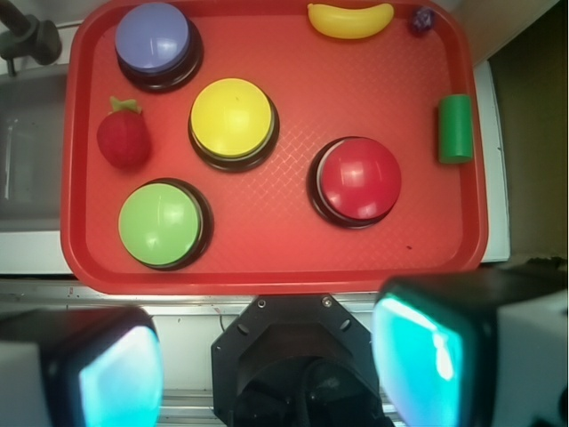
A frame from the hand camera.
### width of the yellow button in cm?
6.8 centimeters

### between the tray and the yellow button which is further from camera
the tray

